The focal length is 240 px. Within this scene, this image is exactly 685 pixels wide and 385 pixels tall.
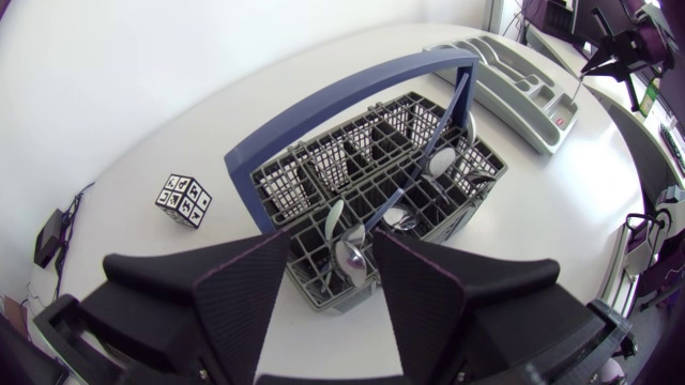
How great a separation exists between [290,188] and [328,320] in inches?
6.32

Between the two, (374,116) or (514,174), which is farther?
(514,174)

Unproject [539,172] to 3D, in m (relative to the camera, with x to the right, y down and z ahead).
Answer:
(0.359, -0.003, 0.307)

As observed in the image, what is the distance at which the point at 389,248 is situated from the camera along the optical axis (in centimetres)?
9.4

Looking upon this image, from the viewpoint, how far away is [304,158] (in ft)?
0.794

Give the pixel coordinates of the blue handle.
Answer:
(320,107)

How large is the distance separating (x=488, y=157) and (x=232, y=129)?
1.506 feet

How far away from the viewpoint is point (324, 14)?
607 mm

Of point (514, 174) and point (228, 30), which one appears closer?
point (514, 174)

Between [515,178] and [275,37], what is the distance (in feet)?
2.151

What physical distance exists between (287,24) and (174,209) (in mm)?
554

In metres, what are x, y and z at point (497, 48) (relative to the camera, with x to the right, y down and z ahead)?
(0.469, -0.359, 0.506)

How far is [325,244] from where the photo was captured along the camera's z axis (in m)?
0.175

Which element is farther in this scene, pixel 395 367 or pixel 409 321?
pixel 395 367

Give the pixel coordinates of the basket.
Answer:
(320, 175)

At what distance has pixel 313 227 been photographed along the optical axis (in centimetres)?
18.7

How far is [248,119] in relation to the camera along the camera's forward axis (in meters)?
0.485

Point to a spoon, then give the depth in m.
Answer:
(348, 255), 0.148 m

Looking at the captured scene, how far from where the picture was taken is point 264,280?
0.273 feet

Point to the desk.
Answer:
[139, 160]

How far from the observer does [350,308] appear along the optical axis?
9.49 inches

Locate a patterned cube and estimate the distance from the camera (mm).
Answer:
[184,200], 311 mm
